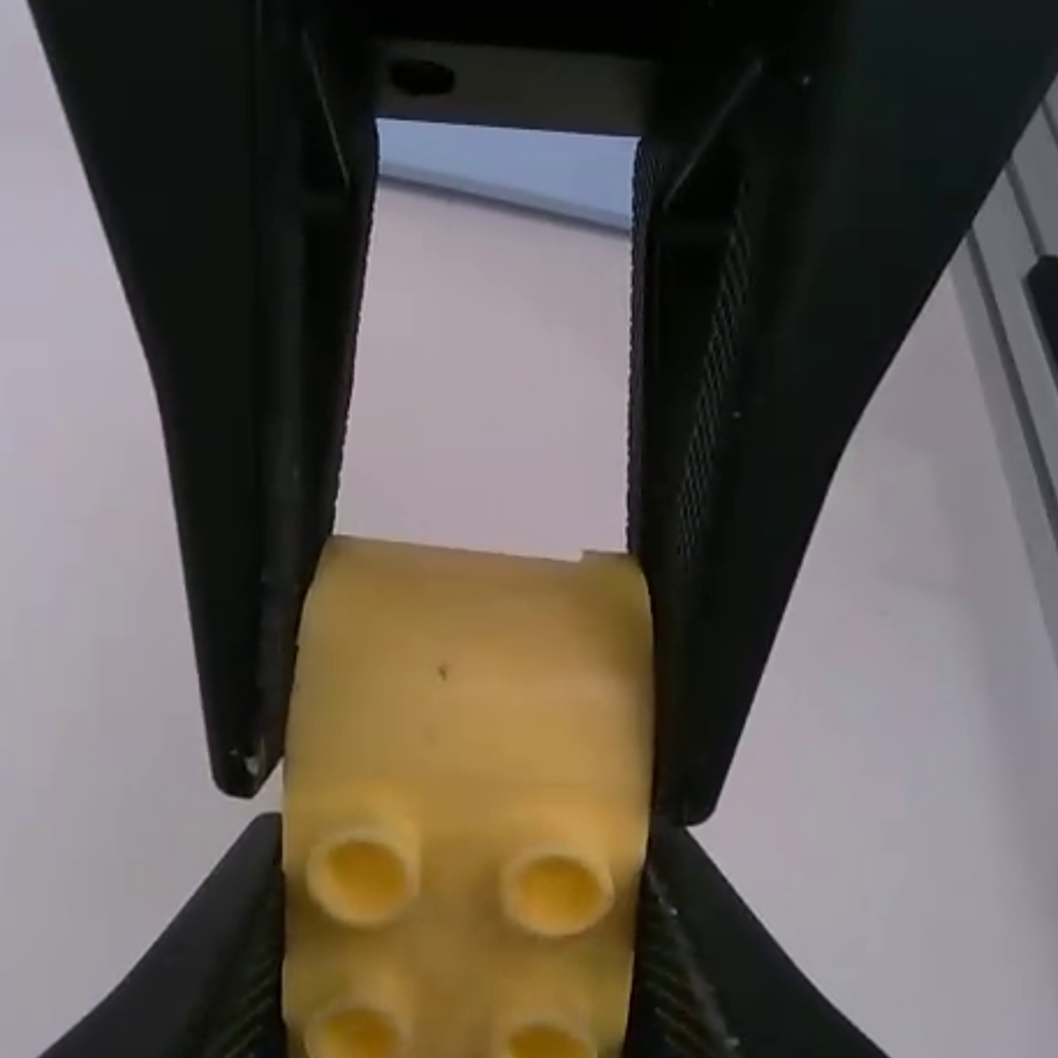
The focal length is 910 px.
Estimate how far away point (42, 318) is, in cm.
39.5
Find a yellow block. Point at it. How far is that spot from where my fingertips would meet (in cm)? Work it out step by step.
Where the fingertips would meet: pixel (445, 862), depth ≈ 9.5 cm
Yellow block: pixel (468, 700), depth ≈ 7.7 cm
Ahead = object depth - fingertip depth = 7.7 - 9.5 = -1.8 cm
Right of the fingertips ≈ 0.2 cm
Down from the fingertips ≈ -2.0 cm
Total distance = sqrt(ahead^2 + right^2 + down^2) = sqrt((-1.8)^2 + 0.2^2 + (-2.0)^2) = 2.7 cm
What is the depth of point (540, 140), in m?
0.50
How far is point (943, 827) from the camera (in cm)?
32.4
